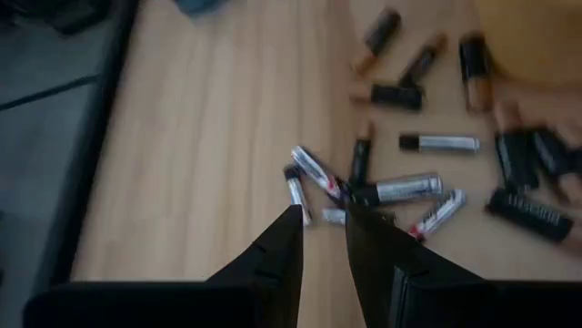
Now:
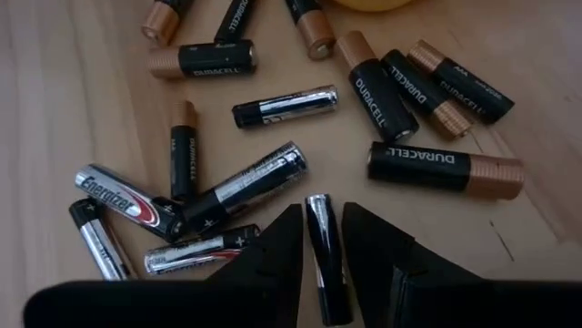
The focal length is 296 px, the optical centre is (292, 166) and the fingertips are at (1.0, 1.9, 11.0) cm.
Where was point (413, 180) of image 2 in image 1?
[519, 220]
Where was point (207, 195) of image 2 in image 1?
[371, 187]
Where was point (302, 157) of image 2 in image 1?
[440, 183]
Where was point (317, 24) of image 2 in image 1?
[480, 89]
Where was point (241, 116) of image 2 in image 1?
[404, 139]
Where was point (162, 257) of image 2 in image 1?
[333, 212]
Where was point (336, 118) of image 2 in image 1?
[474, 159]
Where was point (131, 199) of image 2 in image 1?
[323, 174]
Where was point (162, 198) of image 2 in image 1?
[339, 178]
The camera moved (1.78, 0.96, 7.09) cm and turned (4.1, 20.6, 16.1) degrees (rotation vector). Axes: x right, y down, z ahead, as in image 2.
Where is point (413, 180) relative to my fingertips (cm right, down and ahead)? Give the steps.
Same point in image 1: (519, 220)
Lens distortion: small, but the point shifts too little to triangulate reliably
Depth: about 10.2 cm
Right of the camera = (x - centre x) * depth / focal length = (413 - 292) * 10.2 / 296 = 4.2 cm
Down from the camera = (y - centre y) * depth / focal length = (180 - 166) * 10.2 / 296 = 0.5 cm
From the fingertips = (right, down, depth) - fingertips = (4.2, 0.5, 10.2) - (1.0, 1.9, 11.0) = (3.2, -1.4, -0.8) cm
Is that point where the fingertips would close? maybe
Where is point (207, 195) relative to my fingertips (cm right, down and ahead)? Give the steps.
Same point in image 1: (371, 187)
Lens distortion: small
Without the rotation = (371, 187) rotated by (-4.1, -20.6, -16.1) degrees = (270, 200)
Disparity in x = 270 - 207 = 63 px
Pixels from centre = 270 - 292 = -22 px
Depth = (focal length * move right - pixels from centre * move ahead) / disparity = (296 * 1.78 - (-22) * 7.09) / 63 = (526.88 - (-155.98)) / 63 = 682.86 / 63 = 10.8 cm
Right of the camera = (x - centre x) * depth / focal length = (207 - 292) * 10.8 / 296 = -3.1 cm
Down from the camera = (y - centre y) * depth / focal length = (195 - 166) * 10.8 / 296 = 1.1 cm
From the fingertips = (right, down, depth) - fingertips = (-3.1, 1.1, 10.8) - (1.0, 1.9, 11.0) = (-4.1, -0.8, -0.2) cm
Is that point where the fingertips would close? maybe
